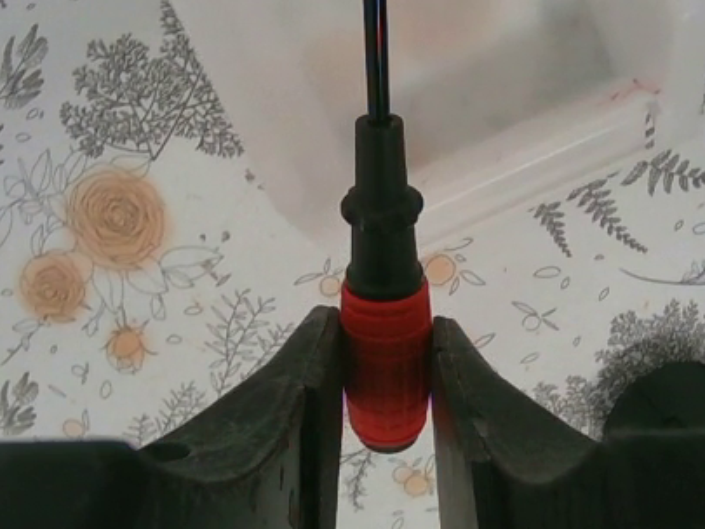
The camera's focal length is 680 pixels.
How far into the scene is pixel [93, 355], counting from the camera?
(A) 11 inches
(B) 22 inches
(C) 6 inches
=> A
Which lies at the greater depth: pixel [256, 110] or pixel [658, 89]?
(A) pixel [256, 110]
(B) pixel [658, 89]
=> A
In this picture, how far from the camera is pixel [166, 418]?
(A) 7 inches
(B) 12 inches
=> B
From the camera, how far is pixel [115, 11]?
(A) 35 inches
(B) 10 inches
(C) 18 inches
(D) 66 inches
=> B
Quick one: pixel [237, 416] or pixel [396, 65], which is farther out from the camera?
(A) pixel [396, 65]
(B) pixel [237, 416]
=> A
